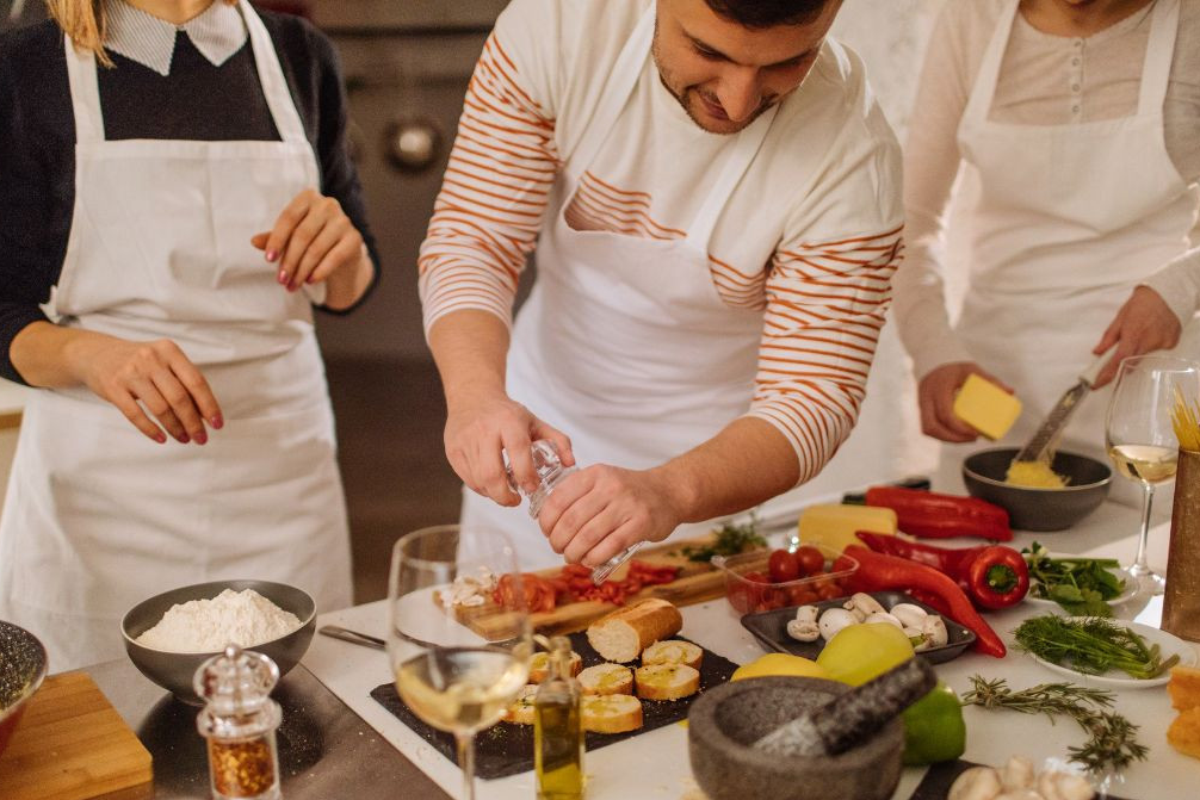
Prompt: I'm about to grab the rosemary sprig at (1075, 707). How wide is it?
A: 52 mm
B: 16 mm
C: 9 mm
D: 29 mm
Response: A: 52 mm

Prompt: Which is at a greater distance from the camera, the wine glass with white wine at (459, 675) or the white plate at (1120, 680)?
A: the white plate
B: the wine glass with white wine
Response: A: the white plate

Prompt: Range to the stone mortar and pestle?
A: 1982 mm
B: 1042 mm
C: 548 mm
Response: B: 1042 mm

